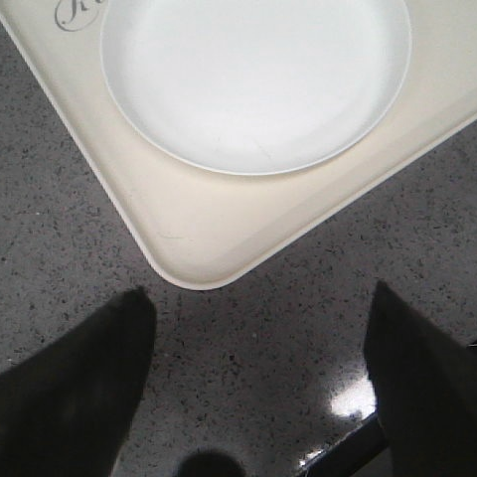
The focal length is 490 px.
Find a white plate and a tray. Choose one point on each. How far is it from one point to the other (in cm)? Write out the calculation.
White plate: at (240, 86), depth ≈ 30.5 cm
Tray: at (203, 226), depth ≈ 27.8 cm
Gap across the image ≈ 8.9 cm
Depth gap = 30.5 - 27.8 = 2.7 cm
Distance = √(gap across the image² + depth gap²) = √(8.9² + 2.7²) = 9.3 cm
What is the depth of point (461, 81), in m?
0.303
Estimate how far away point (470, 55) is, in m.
0.309
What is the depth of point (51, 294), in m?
0.268
